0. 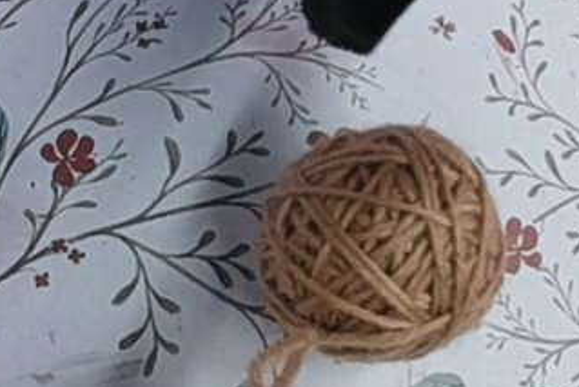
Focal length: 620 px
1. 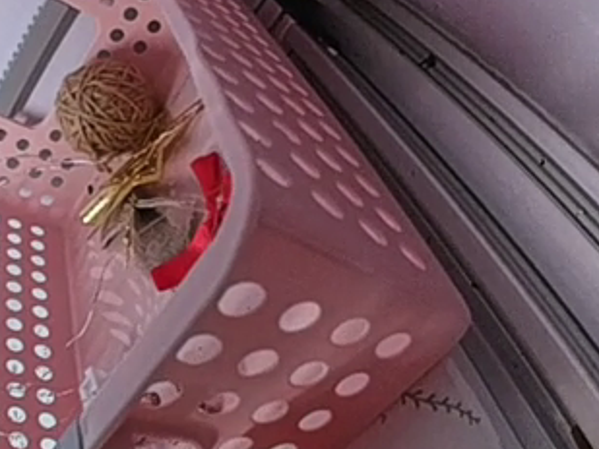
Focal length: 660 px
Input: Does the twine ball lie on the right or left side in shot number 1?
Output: left
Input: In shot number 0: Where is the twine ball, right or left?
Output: right
